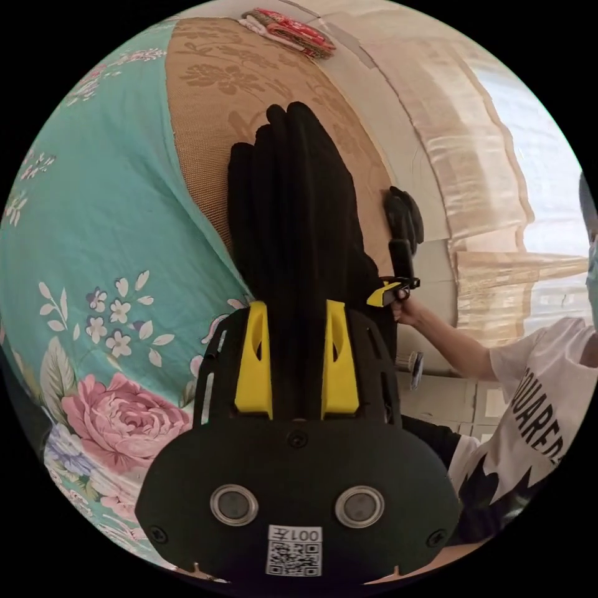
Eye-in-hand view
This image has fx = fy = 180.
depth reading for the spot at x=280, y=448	4.4 cm
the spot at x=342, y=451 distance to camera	4.3 cm
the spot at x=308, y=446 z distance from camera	4.4 cm
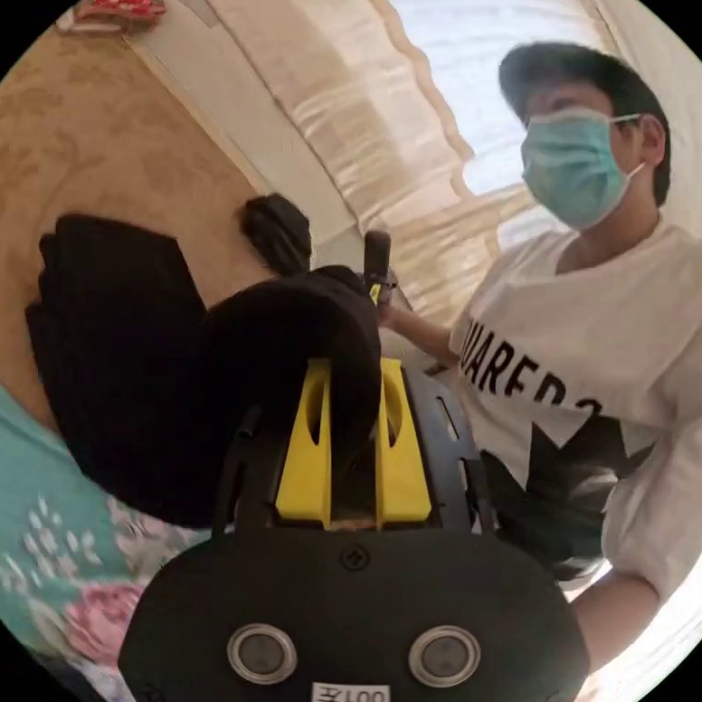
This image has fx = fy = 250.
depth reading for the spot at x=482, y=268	171.7 cm
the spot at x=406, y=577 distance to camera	4.0 cm
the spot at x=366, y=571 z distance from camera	4.2 cm
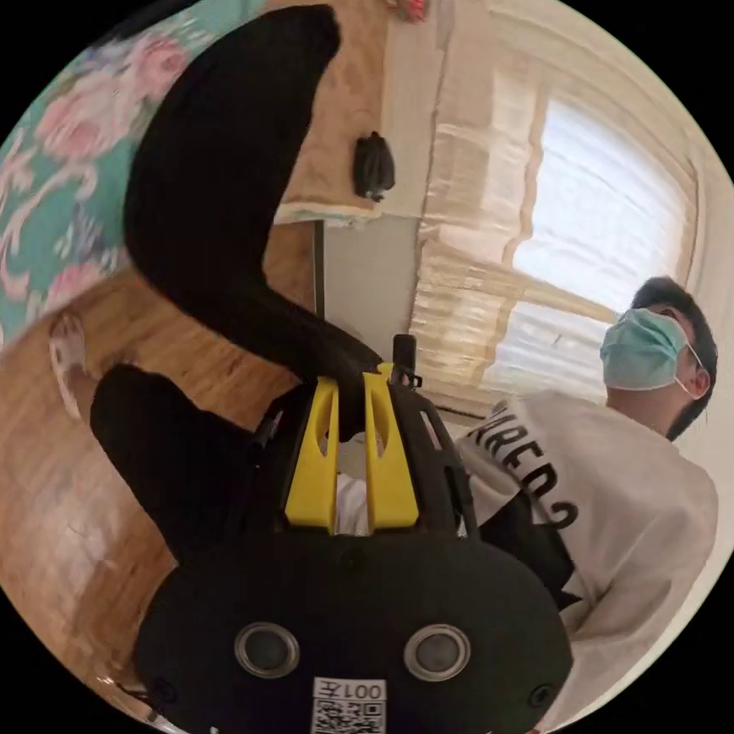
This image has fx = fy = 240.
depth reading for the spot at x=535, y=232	133.1 cm
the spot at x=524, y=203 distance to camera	124.3 cm
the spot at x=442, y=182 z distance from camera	132.1 cm
